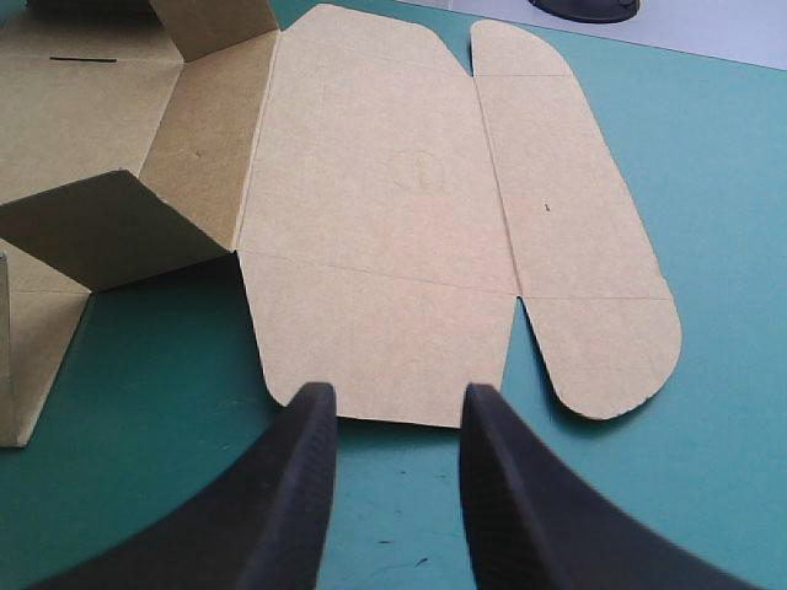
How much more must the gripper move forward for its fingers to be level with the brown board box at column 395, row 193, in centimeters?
33.7 centimeters ahead.
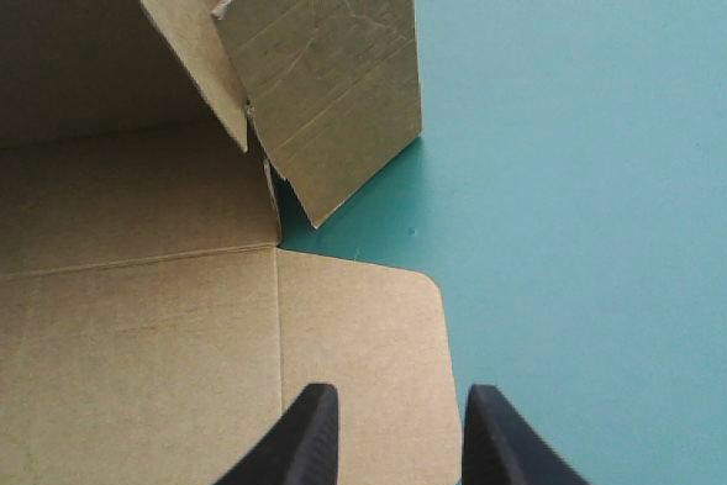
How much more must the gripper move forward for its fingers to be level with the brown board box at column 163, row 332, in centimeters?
21.8 centimeters ahead.
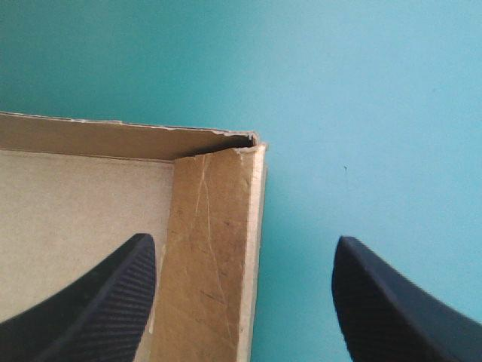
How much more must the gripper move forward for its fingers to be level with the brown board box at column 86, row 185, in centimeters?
15.6 centimeters ahead.
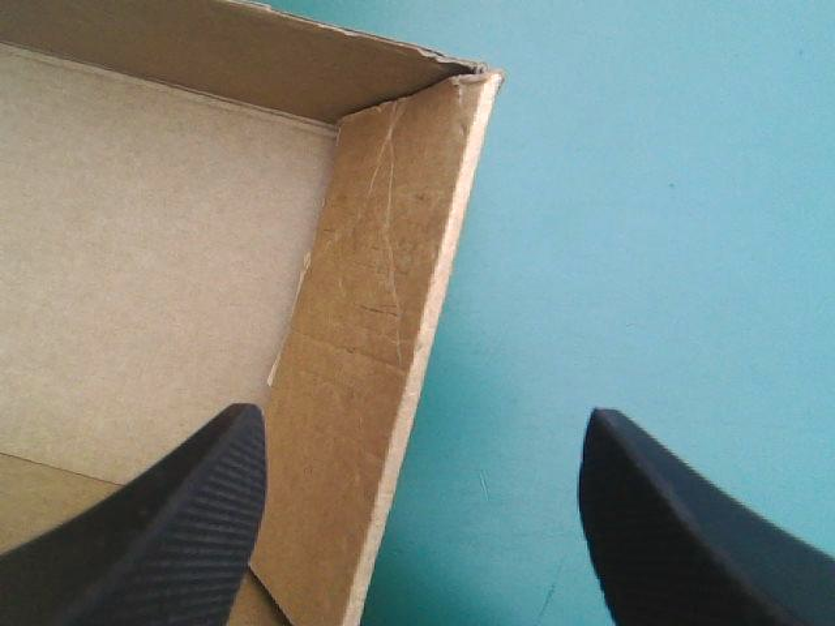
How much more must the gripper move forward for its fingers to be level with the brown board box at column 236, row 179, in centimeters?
17.7 centimeters ahead.
